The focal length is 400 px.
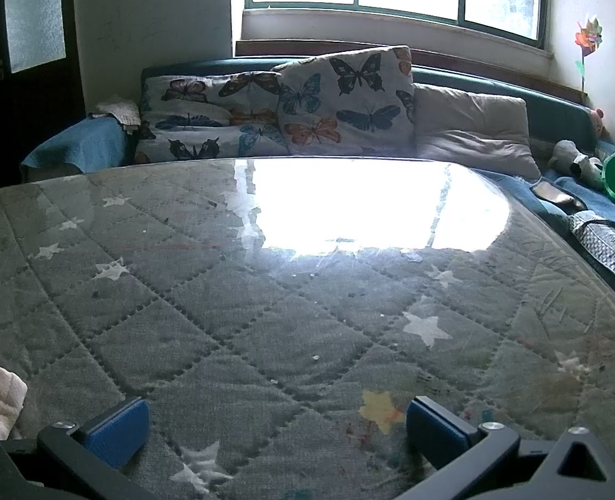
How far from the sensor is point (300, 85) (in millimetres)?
1535

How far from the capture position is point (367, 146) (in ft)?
5.177

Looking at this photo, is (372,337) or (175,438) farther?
(372,337)

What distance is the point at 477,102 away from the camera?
5.197 ft

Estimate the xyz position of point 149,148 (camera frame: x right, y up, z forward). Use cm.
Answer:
(-59.3, 40.4, 140.8)

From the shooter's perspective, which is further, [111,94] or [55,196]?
[111,94]

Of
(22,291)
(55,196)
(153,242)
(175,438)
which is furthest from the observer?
(55,196)

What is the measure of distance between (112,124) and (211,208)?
1.279 m

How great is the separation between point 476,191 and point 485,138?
1407 millimetres

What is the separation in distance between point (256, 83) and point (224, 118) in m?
0.198

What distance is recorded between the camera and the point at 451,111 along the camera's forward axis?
1583 millimetres

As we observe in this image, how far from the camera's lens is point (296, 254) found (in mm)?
258

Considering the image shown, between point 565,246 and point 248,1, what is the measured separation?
2.467 metres

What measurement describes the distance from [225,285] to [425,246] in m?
0.142

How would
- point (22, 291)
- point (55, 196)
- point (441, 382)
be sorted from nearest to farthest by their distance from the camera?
point (441, 382)
point (22, 291)
point (55, 196)

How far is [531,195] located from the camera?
127.9 centimetres

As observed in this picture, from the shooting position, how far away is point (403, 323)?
0.665 ft

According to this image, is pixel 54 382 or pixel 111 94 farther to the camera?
pixel 111 94

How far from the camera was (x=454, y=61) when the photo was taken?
196.9cm

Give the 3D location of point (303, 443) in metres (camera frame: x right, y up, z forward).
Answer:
(-0.001, -0.073, 0.138)

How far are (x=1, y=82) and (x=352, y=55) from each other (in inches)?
82.58

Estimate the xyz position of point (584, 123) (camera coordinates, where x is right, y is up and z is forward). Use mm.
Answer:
(1487, 735, 1682)

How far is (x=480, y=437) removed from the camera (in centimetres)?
8.5
